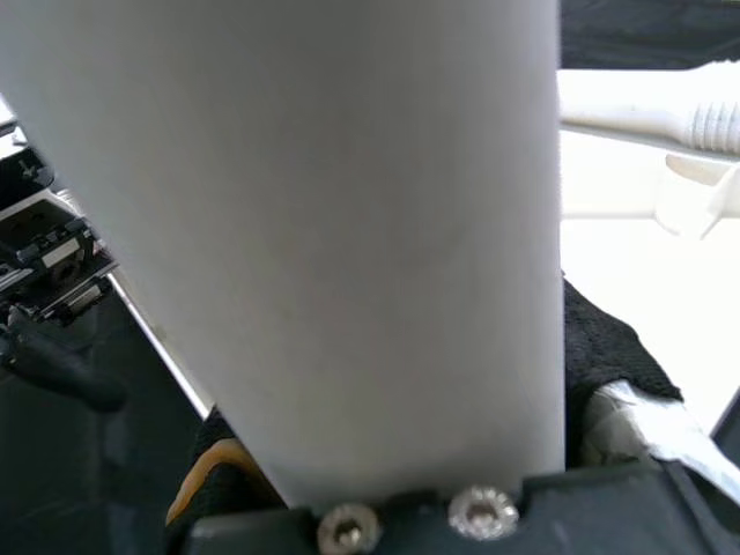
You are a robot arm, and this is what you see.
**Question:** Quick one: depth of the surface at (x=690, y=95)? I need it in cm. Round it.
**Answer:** About 28 centimetres

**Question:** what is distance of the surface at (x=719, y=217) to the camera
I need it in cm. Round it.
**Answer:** About 27 centimetres

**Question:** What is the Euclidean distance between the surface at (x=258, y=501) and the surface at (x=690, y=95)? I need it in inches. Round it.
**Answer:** About 13 inches

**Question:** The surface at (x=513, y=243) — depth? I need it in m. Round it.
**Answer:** About 0.05 metres

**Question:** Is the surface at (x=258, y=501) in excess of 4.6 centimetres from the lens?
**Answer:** Yes

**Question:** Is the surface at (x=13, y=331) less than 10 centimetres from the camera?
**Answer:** No

